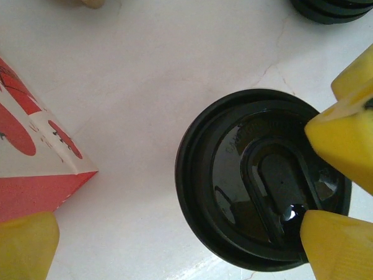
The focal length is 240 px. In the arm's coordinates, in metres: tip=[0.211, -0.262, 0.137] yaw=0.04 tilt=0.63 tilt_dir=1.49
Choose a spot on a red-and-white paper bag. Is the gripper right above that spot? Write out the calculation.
Red-and-white paper bag: at (13, 152)
Where the gripper would land: (167, 197)
Gap right in the image: about -0.072 m
Gap up in the image: about 0.030 m
Image right, in the arm's axes = (cos(yaw), sin(yaw)) = (cos(0.04), sin(0.04)) = (0.999, 0.040)
Image up, in the arm's axes = (-sin(yaw), cos(yaw)) = (-0.040, 0.999)
Move = gap right * image right + gap up * image up = -0.072 * (0.999, 0.040) + 0.030 * (-0.040, 0.999) = (-0.073, 0.027) m
Target = tip + move = (0.211, -0.262) + (-0.073, 0.027) = (0.138, -0.235) m
Distance to move = sqrt((-0.073)^2 + 0.027^2) = 0.078 m
Lined up (within 0.02 m)? 0.078 >= 0.02, so no
